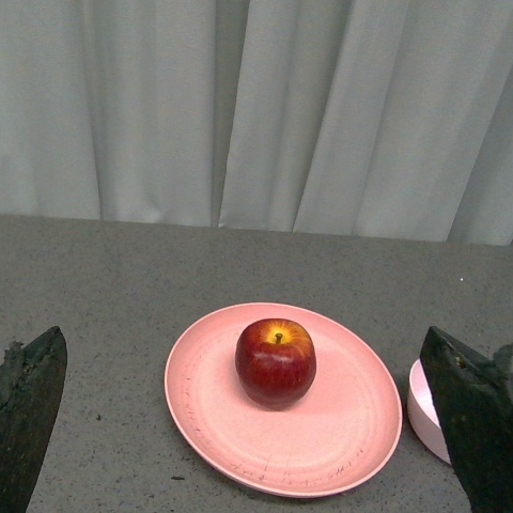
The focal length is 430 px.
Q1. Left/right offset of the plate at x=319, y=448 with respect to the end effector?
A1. Right 9.8cm

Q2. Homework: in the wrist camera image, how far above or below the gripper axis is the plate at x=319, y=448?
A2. Down 27.1cm

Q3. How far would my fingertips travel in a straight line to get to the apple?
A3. Roughly 29.2cm

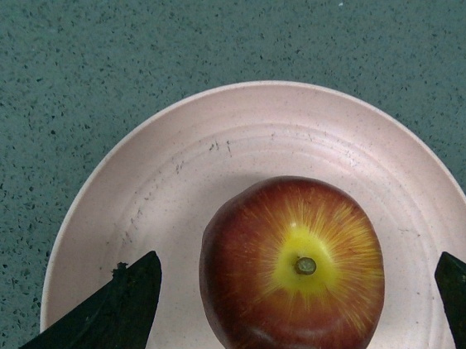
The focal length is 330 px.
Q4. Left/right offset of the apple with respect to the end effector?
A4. Left 0.1cm

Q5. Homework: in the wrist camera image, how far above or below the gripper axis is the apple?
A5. Down 1.1cm

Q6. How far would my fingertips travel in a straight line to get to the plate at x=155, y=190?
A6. Roughly 10.3cm

